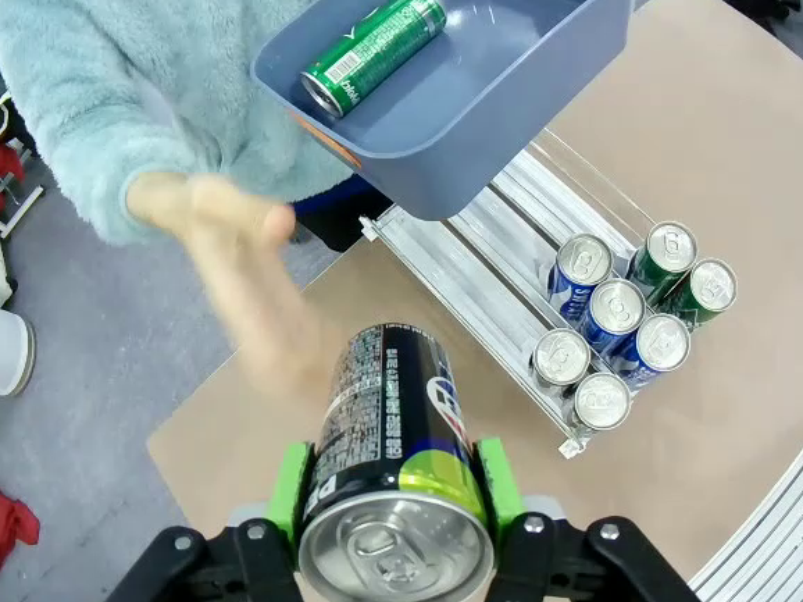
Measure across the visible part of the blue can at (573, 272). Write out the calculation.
Physical size ≈ 4.2 cm
Edge pixels: (556, 261), (594, 287)
Apparent size = √((594 - 556)² + (287 - 261)²) = 46 px
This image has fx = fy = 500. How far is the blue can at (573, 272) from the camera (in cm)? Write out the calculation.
Depth = focal length · physical size / apparent size = 500 · 4.2 / 46 = 45.7 cm
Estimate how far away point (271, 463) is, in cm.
59.7
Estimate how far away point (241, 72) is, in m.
0.459
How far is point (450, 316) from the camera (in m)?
0.595
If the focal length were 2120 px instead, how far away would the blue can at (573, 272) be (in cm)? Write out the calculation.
Depth = focal length · physical size / apparent size = 2120 · 4.2 / 46 = 193.6 cm
